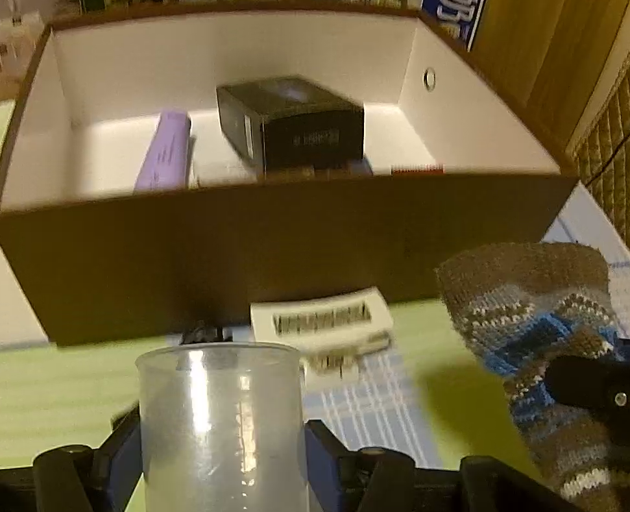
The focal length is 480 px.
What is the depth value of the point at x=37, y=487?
7.2 centimetres
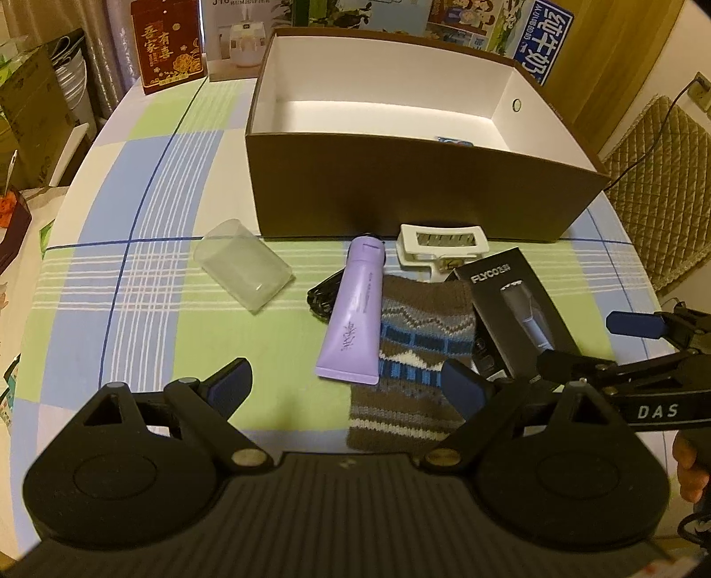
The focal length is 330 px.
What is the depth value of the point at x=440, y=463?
5.8 centimetres
